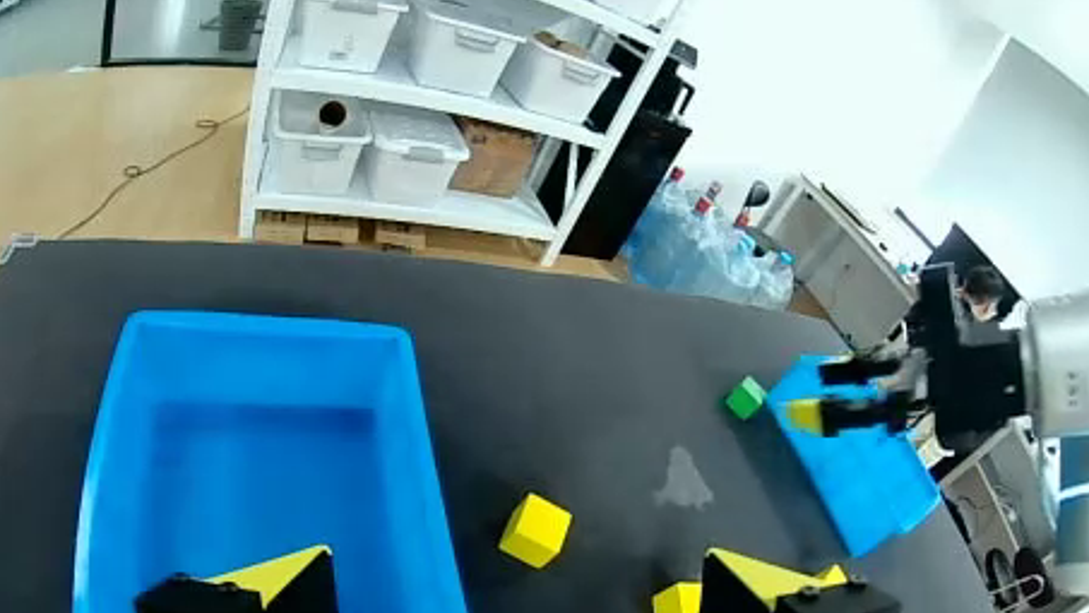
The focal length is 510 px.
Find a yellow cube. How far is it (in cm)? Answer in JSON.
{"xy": [532, 539], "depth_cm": 28.4}
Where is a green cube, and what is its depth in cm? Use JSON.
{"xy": [746, 397], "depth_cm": 48.8}
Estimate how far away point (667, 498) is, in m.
0.384
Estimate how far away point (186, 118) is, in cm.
167.1
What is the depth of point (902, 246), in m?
2.465
